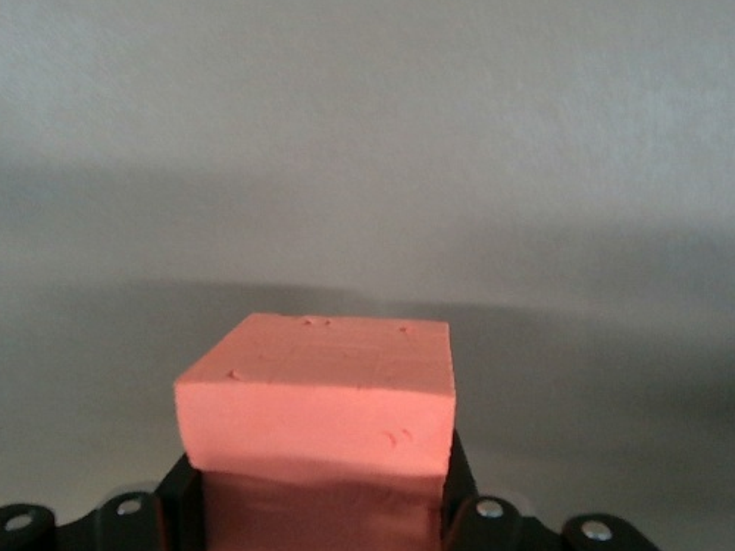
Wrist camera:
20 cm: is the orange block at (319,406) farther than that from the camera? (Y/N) N.
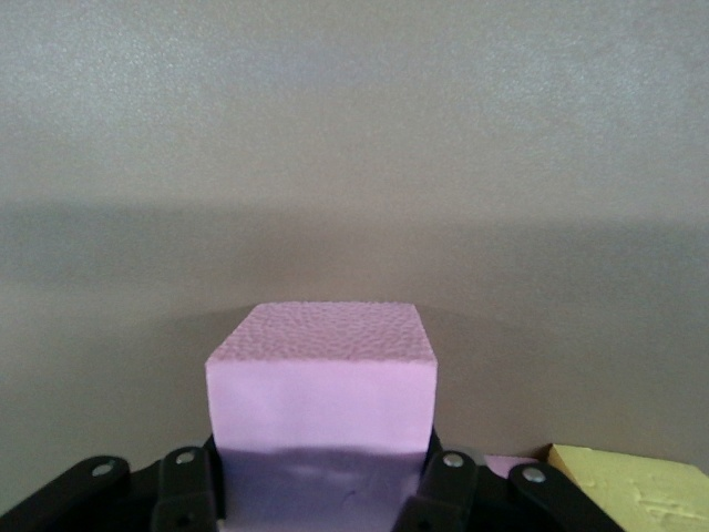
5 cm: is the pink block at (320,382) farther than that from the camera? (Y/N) Y.
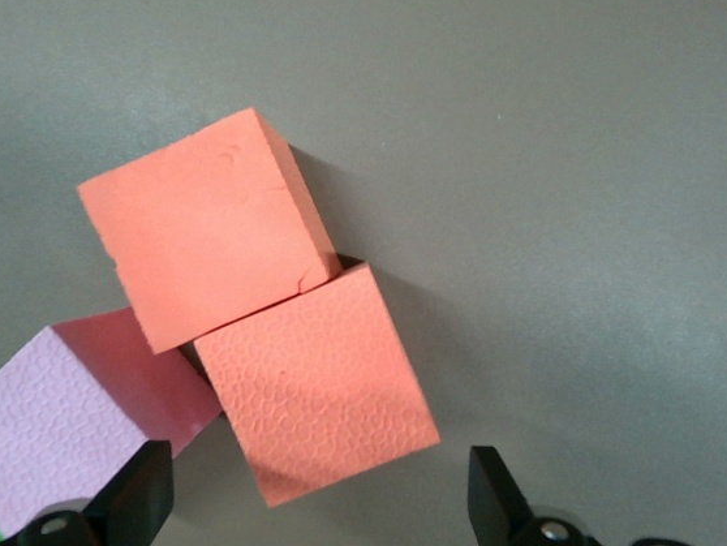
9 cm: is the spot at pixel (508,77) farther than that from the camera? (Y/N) Y.
